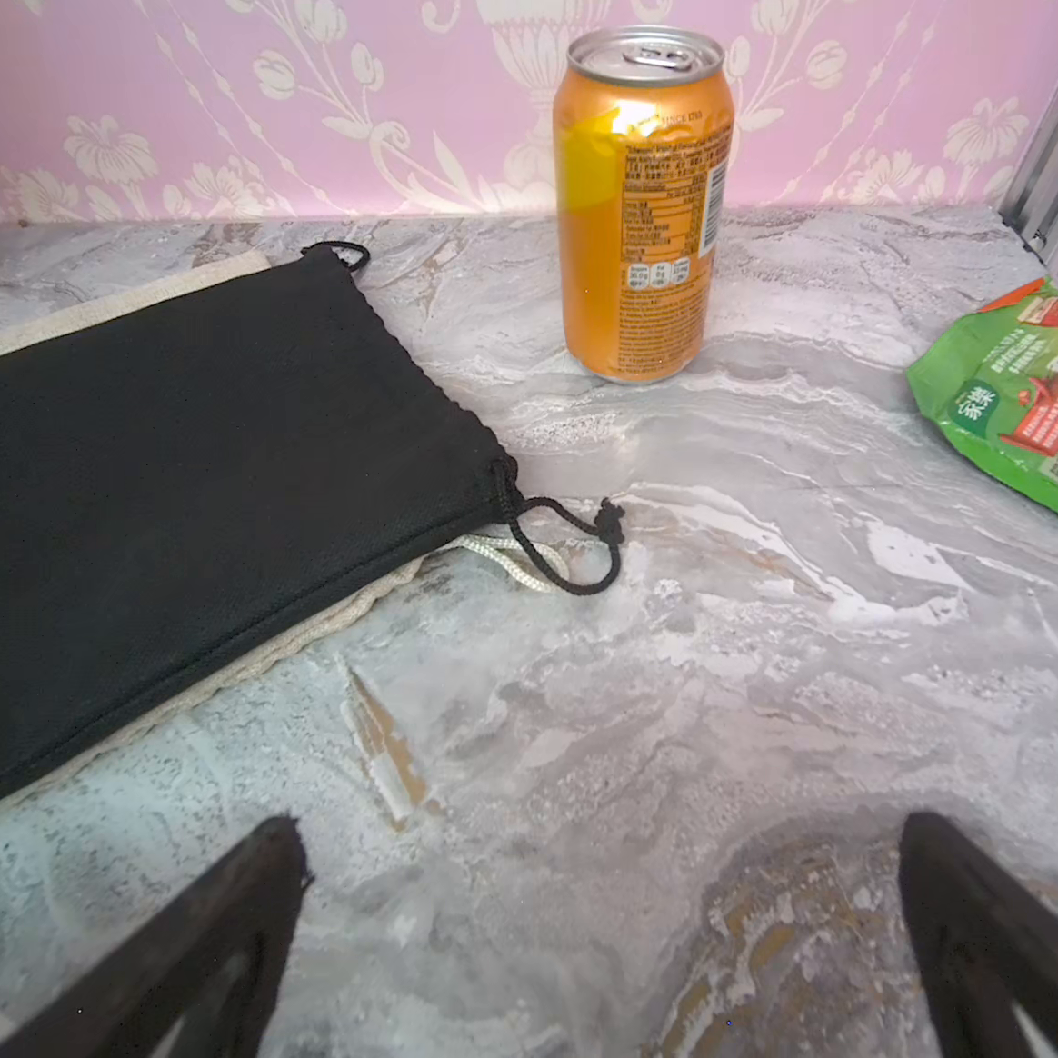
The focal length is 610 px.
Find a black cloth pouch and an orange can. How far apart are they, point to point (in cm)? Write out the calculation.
Black cloth pouch: at (5, 548), depth: about 20.2 cm
Orange can: at (642, 101), depth: about 19.6 cm
Offset in the image plane: about 25.0 cm
Depth offset = 20.2 - 19.6 = 0.6 cm
Distance = sqrt(offset in the image plane^2 + depth offset^2) = sqrt(25.0^2 + 0.6^2) = 25.0 cm
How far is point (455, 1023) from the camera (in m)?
0.144
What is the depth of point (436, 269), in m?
0.342
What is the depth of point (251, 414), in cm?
24.3
